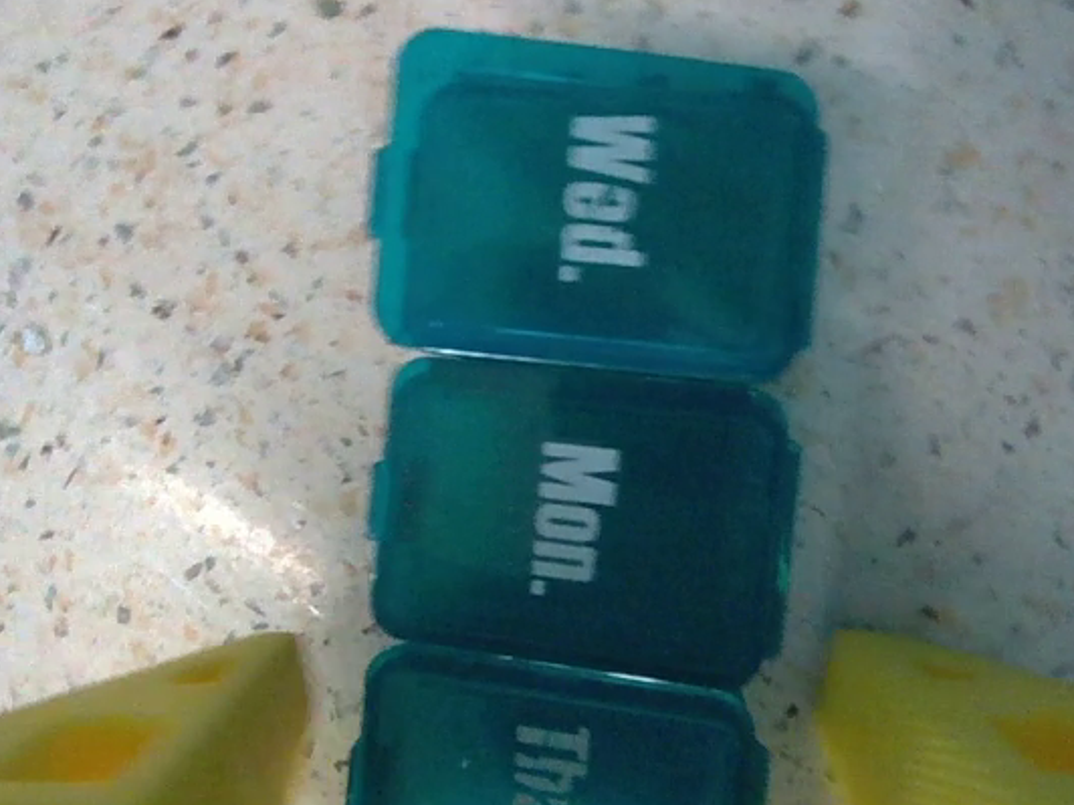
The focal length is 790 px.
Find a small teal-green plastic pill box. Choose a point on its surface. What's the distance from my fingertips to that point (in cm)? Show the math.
Where the fingertips would meet: pixel (567, 672), depth ≈ 9.3 cm
Small teal-green plastic pill box: pixel (604, 208), depth ≈ 7.9 cm
Ahead = object depth − fingertip depth = 7.9 − 9.3 = -1.4 cm
Right of the fingertips ≈ 0.3 cm
Down from the fingertips ≈ -5.2 cm
Total distance = √(ahead² + right² + down²) = √((-1.4)² + 0.3² + (-5.2)²) = 5.4 cm
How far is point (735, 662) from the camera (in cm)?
8.2
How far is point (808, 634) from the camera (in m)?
0.094
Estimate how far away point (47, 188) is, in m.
0.111
